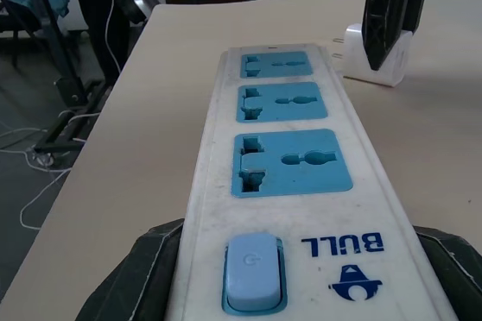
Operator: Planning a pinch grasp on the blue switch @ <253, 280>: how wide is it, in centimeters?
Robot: 1.0cm
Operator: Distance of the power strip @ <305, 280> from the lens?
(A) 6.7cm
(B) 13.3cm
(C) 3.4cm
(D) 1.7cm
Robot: A
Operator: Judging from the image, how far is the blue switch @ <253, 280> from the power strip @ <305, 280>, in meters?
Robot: 0.010m
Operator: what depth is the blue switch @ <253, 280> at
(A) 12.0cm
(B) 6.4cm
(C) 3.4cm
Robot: B
